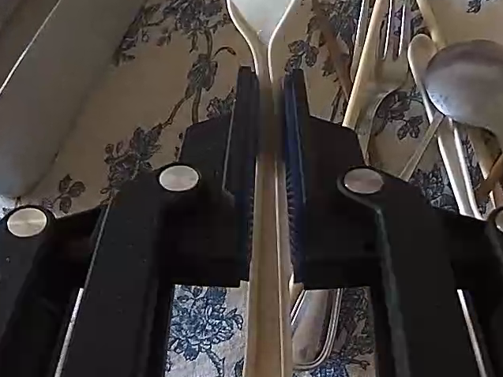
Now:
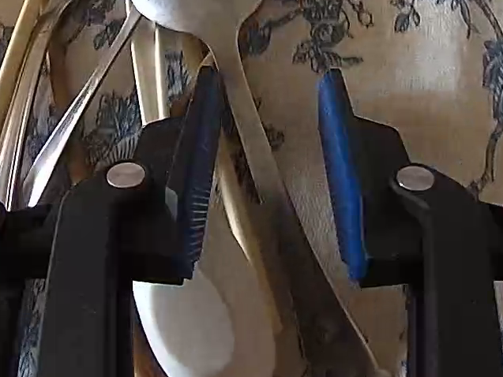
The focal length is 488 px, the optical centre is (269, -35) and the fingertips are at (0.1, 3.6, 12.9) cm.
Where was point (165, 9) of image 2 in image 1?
[465, 112]
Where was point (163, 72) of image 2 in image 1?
[462, 154]
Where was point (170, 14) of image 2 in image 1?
[470, 115]
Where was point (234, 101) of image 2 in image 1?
out of view
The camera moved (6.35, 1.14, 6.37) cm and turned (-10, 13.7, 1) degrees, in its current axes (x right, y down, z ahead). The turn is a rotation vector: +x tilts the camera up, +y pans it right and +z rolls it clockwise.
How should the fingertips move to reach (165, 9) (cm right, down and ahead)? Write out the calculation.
Same point in image 1: (465, 112)
Lens distortion: too large to triangulate
Depth by eye ≈ 14.2 cm
Right of the camera = (x − centre x) × depth / focal length = (165 − 269) × 14.2 / 488 = -3.0 cm
Down from the camera = (y − centre y) × depth / focal length = (9 − (-35)) × 14.2 / 488 = 1.3 cm
From the fingertips = (right, down, depth) − fingertips = (-3.0, 1.3, 14.2) − (0.1, 3.6, 12.9) = (-3.1, -2.3, 1.3) cm
Would the fingertips close on that exact spot? no
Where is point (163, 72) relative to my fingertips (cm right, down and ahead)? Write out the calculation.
Same point in image 1: (462, 154)
Lens distortion: too large to triangulate
Depth by eye ≈ 13.5 cm
Right of the camera ≈ -3.0 cm
Down from the camera ≈ 3.1 cm
From the fingertips = (right, down, depth) − fingertips = (-3.0, 3.1, 13.5) − (0.1, 3.6, 12.9) = (-3.1, -0.5, 0.6) cm
Would the fingertips close on that exact spot? maybe
